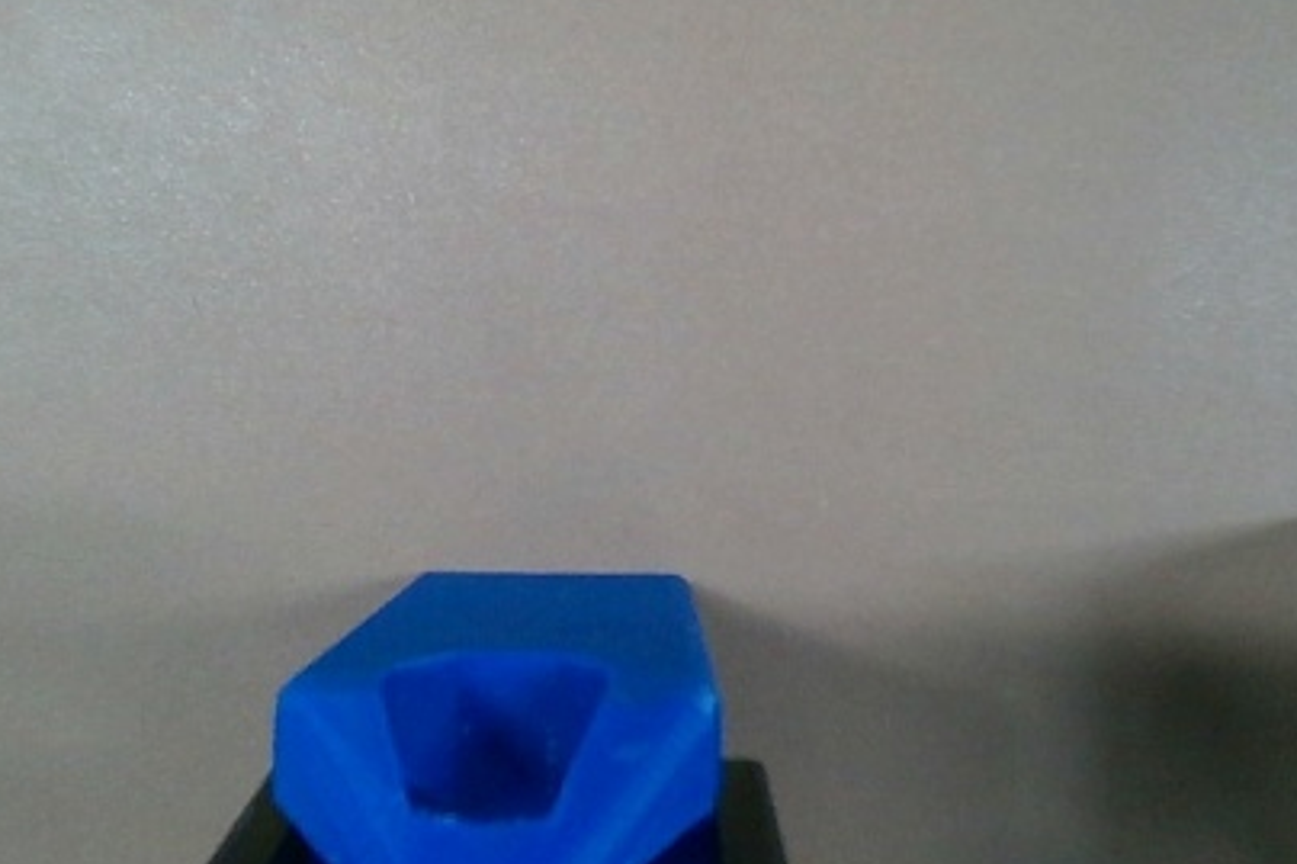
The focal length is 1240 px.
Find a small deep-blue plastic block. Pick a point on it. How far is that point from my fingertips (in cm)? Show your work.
Where the fingertips would meet: at (534, 796), depth ~ 15.5 cm
Small deep-blue plastic block: at (502, 746), depth ~ 13.8 cm
Forward = object depth - fingertip depth = 13.8 - 15.5 = -1.7 cm
Right of the fingertips ~ -0.2 cm
Down from the fingertips ~ -1.1 cm
Distance = sqrt(forward**2 + right**2 + down**2) = sqrt((-1.7)**2 + (-0.2)**2 + (-1.1)**2) = 2.0 cm
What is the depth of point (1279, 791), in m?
0.197
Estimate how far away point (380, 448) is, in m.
0.204
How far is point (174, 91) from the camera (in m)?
0.207
